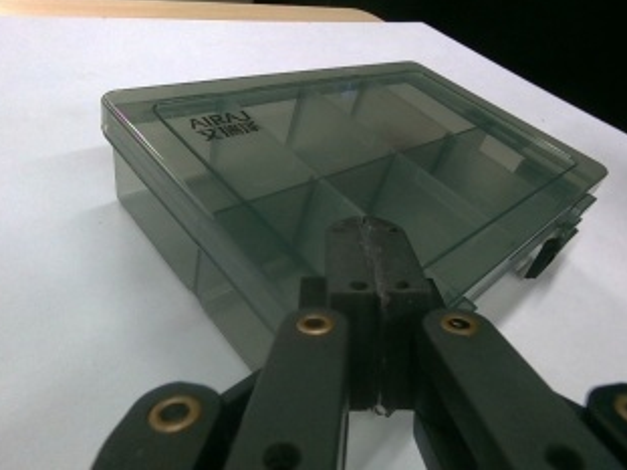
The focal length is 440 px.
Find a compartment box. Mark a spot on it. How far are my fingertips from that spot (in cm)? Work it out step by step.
Where the fingertips would meet: at (354, 256), depth ≈ 11.4 cm
Compartment box: at (259, 158), depth ≈ 16.2 cm
Ahead = object depth - fingertip depth = 16.2 - 11.4 = 4.8 cm
Right of the fingertips ≈ -3.1 cm
Down from the fingertips ≈ -3.3 cm
Distance = √(ahead² + right² + down²) = √(4.8² + (-3.1)² + (-3.3)²) = 6.6 cm
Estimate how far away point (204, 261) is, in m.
0.143
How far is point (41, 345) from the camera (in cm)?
13.0
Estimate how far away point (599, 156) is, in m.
0.375
